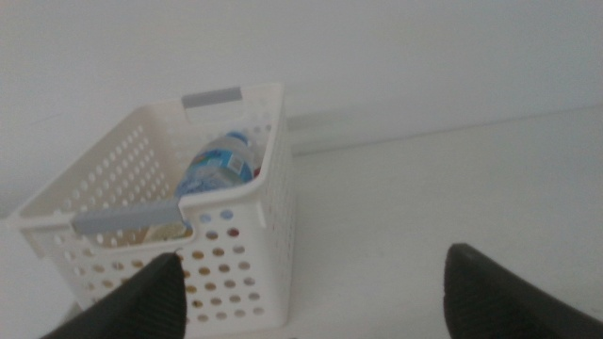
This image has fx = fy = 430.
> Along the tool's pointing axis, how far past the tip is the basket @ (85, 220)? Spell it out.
fourteen centimetres
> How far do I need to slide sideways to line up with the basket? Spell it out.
fourteen centimetres left
